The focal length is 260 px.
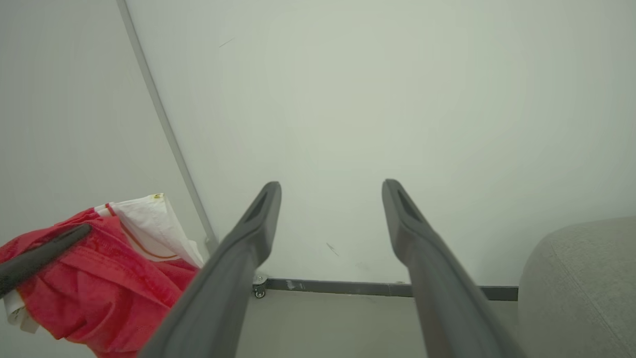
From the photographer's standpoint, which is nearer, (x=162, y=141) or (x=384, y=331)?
(x=384, y=331)

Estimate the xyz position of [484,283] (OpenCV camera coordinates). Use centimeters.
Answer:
(47.3, 29.5, 69.7)

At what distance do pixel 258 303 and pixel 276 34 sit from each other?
882 millimetres

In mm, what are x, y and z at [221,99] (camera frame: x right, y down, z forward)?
(-292, -239, 800)

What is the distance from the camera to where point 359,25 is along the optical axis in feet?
1.970

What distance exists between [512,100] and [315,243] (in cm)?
65.0

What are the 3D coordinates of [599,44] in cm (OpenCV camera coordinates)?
(51.7, -24.9, 45.9)

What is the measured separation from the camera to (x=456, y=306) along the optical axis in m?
0.060

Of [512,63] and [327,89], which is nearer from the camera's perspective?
[512,63]

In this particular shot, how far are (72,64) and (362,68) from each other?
29.18 inches

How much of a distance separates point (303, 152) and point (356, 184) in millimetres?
180

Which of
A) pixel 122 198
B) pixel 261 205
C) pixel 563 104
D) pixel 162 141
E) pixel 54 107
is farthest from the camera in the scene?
pixel 162 141

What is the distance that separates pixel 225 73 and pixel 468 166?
2.290 feet

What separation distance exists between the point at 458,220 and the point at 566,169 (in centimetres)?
24.9

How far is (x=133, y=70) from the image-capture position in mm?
830

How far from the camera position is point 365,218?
0.762 m

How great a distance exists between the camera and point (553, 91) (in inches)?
20.05

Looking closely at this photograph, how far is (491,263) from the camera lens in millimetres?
675

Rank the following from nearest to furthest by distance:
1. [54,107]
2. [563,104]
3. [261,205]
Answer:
[261,205]
[563,104]
[54,107]

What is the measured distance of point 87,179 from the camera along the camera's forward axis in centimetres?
65.7

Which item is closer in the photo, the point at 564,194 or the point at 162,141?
the point at 564,194

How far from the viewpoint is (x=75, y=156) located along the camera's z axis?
642 mm

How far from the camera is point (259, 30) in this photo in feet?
2.252
